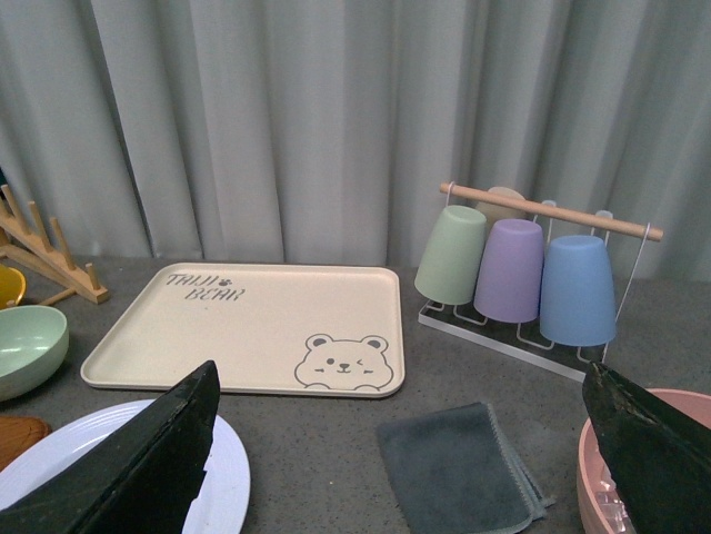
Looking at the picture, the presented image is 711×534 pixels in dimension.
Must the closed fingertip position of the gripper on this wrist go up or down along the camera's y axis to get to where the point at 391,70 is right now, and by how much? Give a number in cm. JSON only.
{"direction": "up", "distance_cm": 30.2}

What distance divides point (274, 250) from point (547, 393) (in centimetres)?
46.2

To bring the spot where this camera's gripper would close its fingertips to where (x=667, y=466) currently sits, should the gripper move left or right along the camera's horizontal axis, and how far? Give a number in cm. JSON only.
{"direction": "right", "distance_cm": 4.5}

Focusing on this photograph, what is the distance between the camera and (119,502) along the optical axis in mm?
62

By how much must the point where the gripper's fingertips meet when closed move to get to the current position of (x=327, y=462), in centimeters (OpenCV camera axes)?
(-3.5, 15.5, 31.3)

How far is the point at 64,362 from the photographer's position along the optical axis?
0.539m

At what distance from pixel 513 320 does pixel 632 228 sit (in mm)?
160

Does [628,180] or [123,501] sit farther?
[628,180]

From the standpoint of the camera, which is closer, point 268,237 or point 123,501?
point 123,501

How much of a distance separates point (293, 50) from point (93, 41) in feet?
0.931

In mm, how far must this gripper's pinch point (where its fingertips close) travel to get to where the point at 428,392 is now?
414

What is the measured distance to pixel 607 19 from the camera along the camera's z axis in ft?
1.852

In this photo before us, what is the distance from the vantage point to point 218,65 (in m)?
0.585

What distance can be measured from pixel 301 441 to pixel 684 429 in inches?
15.73

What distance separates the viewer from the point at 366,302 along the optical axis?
64.8 cm

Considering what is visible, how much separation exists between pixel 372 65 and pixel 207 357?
17.25 inches

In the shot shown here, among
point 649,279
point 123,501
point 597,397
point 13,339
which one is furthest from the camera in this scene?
point 649,279

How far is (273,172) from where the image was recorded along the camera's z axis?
2.224 ft

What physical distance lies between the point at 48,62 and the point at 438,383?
66.3 centimetres

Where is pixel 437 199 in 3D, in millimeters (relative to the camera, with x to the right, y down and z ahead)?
(126, -113, 690)

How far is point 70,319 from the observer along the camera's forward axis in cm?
61.4

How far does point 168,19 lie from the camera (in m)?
0.589

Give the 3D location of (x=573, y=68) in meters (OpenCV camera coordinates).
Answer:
(0.306, -0.287, 0.617)

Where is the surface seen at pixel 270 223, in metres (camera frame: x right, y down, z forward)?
(-0.138, -0.080, 0.714)

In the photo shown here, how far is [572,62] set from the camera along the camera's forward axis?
616mm

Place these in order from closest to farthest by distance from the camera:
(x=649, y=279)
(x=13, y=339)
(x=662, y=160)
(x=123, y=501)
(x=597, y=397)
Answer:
(x=123, y=501) < (x=597, y=397) < (x=13, y=339) < (x=662, y=160) < (x=649, y=279)

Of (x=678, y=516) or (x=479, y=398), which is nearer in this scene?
(x=678, y=516)
